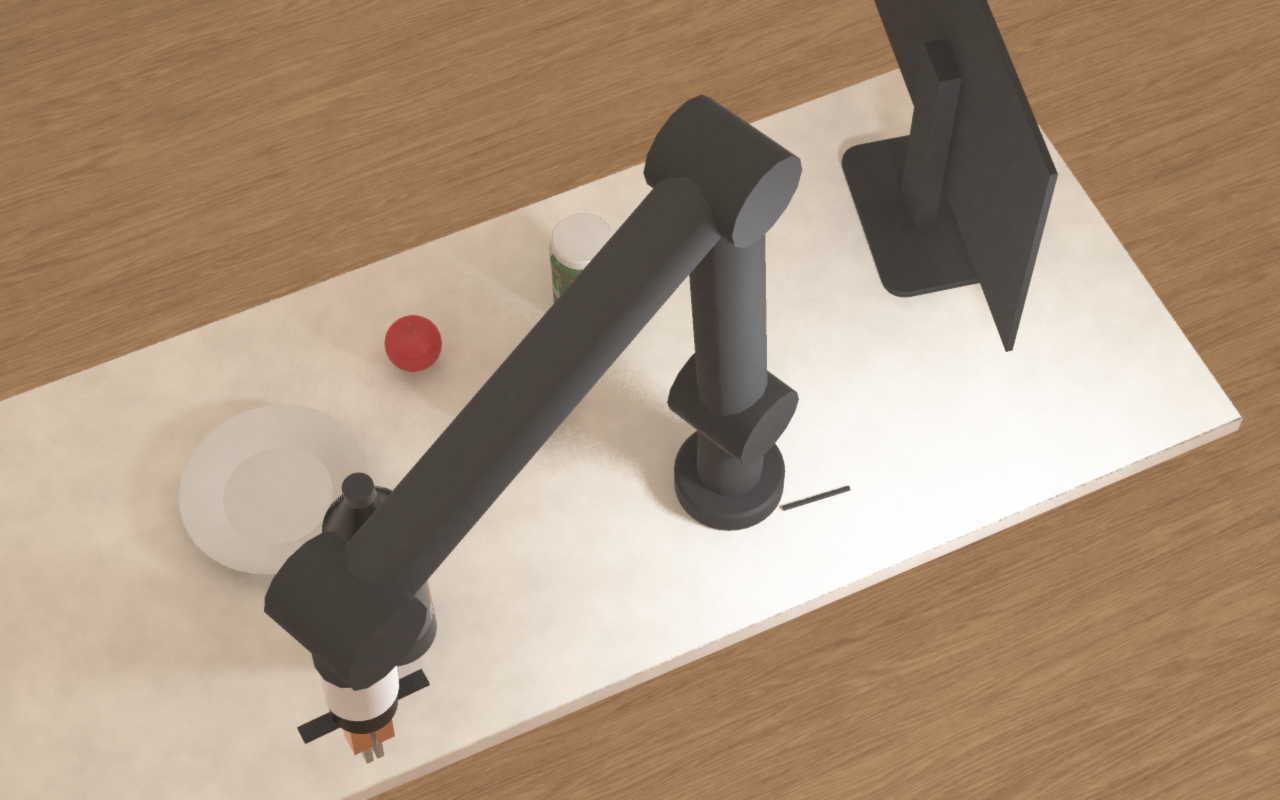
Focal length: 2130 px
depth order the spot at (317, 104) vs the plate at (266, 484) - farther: The spot at (317, 104)
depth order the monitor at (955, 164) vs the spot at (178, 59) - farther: The spot at (178, 59)
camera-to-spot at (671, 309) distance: 2.44 m
